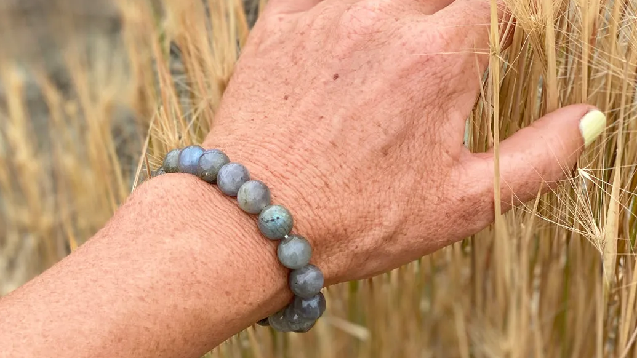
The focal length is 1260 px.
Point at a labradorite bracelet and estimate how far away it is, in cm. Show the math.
Location: (268, 227)
Edge pixels: (198, 145), (321, 314)
Size in pixels = sqrt((321 - 198)^2 + (314 - 145)^2) = 209 px
True size: about 6.5 cm
Distance from the camera = focal length * true size / size in pixels = 1260 * 6.5 / 209 = 39.2 cm
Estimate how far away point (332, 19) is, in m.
0.43
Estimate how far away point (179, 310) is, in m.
0.37
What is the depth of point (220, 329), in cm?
38.4
